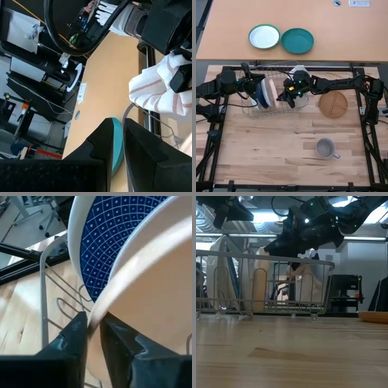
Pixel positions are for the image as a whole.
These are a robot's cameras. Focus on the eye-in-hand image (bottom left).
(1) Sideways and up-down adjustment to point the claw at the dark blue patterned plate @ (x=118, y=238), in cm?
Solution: 3.5 centimetres to the right / 4.4 centimetres up.
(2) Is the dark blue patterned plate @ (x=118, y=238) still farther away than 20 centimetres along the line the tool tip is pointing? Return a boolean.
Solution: False
